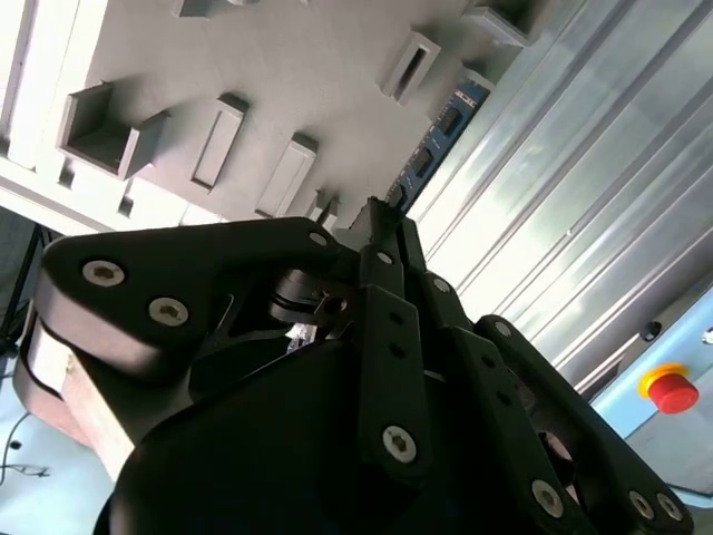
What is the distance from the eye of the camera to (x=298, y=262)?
108 mm

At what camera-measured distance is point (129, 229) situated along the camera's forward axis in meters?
0.32

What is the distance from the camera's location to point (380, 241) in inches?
5.55

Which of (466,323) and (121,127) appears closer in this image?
(466,323)

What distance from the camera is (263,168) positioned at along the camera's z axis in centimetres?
28.0

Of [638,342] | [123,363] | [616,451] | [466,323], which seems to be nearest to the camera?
[123,363]

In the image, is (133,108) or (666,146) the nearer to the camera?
(133,108)

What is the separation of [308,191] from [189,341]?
0.733 ft

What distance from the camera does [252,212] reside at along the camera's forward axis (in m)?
0.29

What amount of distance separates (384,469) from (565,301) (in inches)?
12.75

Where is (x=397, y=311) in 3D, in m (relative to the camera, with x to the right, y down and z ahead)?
(0.009, 0.011, 0.099)

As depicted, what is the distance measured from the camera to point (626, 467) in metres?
0.09

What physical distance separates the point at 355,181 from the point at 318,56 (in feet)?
0.25

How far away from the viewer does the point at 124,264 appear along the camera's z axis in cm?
7.9

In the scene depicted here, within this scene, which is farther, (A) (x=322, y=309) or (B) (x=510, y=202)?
(B) (x=510, y=202)

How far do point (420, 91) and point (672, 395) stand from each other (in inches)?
10.72

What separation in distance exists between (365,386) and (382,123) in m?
0.22

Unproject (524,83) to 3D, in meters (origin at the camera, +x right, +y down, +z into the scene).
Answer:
(0.101, -0.108, 0.262)

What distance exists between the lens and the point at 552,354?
37.1 centimetres

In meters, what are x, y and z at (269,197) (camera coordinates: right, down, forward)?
(-0.055, -0.042, 0.280)

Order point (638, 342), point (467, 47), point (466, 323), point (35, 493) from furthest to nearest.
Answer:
point (35, 493) → point (638, 342) → point (467, 47) → point (466, 323)

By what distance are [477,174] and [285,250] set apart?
8.48 inches

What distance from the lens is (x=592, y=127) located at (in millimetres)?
276
